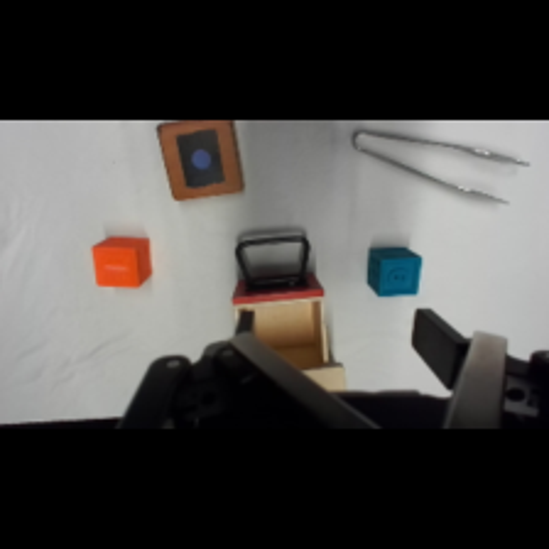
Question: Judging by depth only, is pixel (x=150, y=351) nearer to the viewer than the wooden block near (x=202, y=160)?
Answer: No.

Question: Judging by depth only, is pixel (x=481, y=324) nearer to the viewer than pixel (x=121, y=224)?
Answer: No.

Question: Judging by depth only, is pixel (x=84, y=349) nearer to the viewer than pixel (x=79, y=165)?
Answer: No.

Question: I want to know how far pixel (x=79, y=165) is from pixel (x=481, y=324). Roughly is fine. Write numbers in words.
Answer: Sixty-four centimetres.

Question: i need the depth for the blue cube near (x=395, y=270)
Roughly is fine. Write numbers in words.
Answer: Forty centimetres.

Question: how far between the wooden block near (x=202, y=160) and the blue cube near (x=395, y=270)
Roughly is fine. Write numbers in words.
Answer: Twenty-nine centimetres.

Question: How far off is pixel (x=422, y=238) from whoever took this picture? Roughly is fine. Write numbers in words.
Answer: Forty-four centimetres.

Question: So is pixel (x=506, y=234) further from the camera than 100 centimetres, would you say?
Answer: No.

